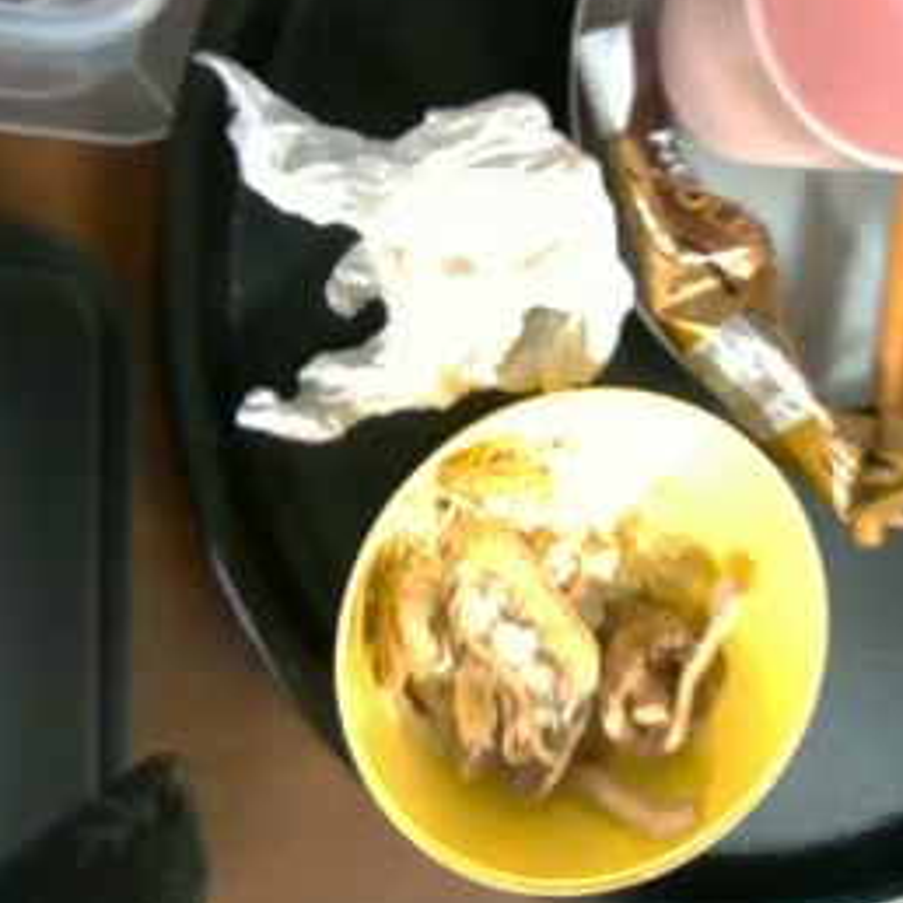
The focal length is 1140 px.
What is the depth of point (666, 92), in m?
0.287
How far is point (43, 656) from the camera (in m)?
0.273
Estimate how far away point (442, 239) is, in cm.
24.7
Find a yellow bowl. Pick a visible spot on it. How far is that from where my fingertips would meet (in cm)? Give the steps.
Where the fingertips would meet: pixel (571, 811), depth ≈ 9.5 cm
Yellow bowl: pixel (537, 848), depth ≈ 27.7 cm
Forward = object depth − fingertip depth = 27.7 − 9.5 = 18.2 cm
Right of the fingertips ≈ -1.0 cm
Down from the fingertips ≈ 7.4 cm
Distance = √(forward² + right² + down²) = √(18.2² + (-1.0)² + 7.4²) = 19.7 cm
